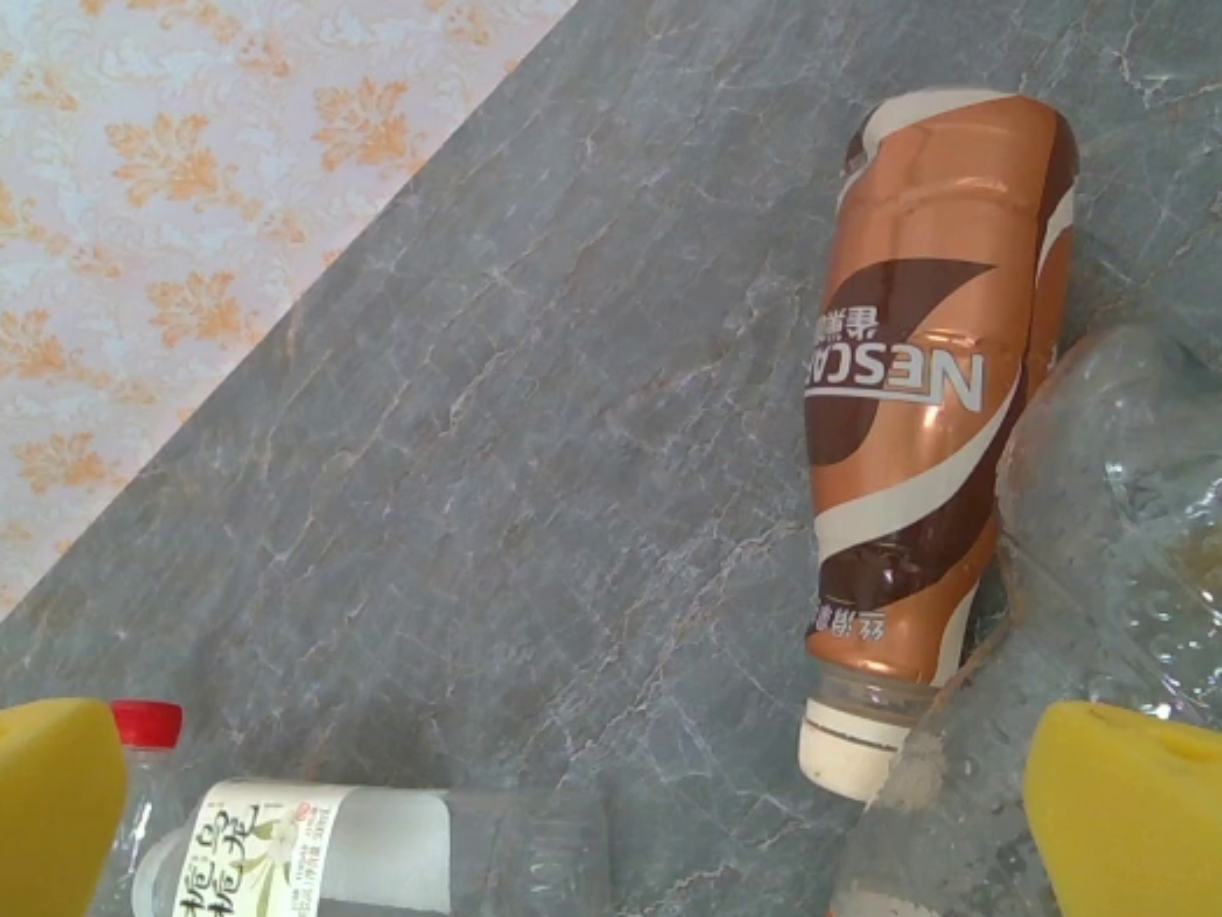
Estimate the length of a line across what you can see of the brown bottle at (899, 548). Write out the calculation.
Physical size ≈ 16.2 cm
Opposite edges: (855, 799), (981, 89)
Apparent size = sqrt((981 - 855)^2 + (799 - 89)^2) = 721 px
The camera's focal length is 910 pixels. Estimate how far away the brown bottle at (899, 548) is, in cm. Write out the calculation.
Depth = focal length * physical size / apparent size = 910 * 16.2 / 721 = 20.4 cm
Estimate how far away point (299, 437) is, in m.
0.454
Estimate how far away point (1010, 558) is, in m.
0.174
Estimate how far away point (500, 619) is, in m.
0.327
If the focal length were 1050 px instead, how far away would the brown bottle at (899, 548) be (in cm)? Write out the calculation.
Depth = focal length * physical size / apparent size = 1050 * 16.2 / 721 = 23.6 cm
